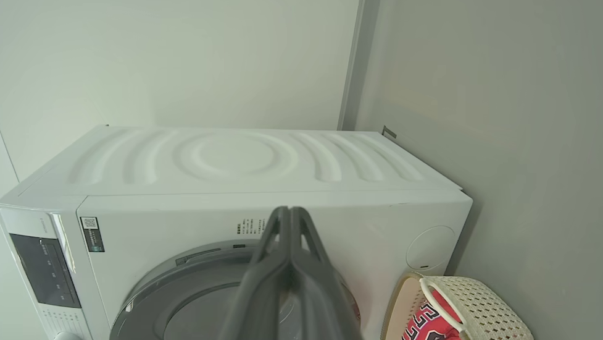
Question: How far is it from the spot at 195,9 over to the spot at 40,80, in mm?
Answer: About 437 mm.

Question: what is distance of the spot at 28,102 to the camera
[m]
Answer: About 0.732 m.

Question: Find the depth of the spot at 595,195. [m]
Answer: About 0.351 m.

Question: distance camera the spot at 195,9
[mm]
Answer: About 760 mm.

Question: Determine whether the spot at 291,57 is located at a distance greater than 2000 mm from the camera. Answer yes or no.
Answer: No.

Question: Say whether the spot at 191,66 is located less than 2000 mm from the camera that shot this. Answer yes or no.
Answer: Yes.

